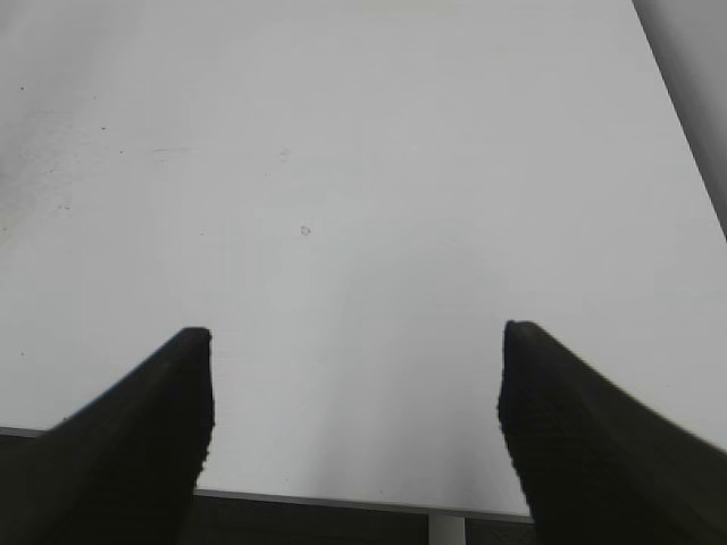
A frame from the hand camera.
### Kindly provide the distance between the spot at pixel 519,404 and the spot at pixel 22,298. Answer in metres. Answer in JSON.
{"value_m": 0.366}

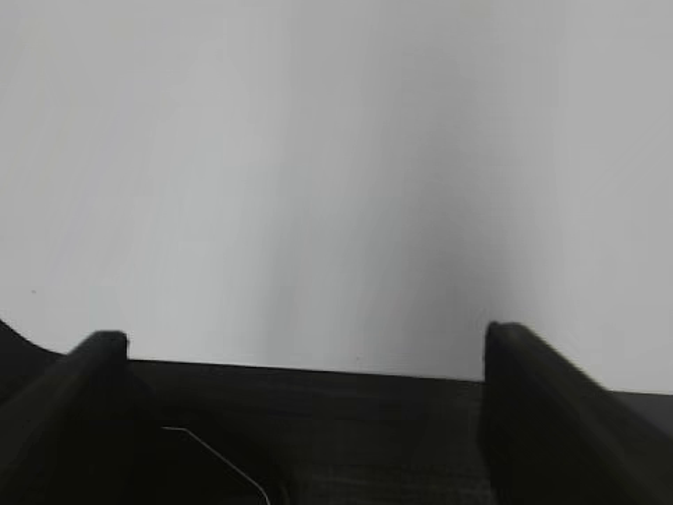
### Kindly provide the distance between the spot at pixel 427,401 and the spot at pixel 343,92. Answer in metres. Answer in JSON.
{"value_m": 0.657}

